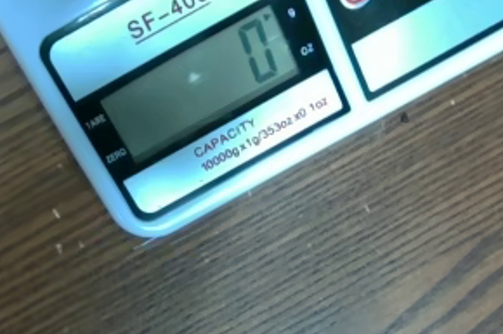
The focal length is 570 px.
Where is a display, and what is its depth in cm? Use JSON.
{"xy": [228, 70], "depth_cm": 15.0}
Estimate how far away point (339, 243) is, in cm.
18.4
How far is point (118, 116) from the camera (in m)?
0.150
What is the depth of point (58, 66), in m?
0.143
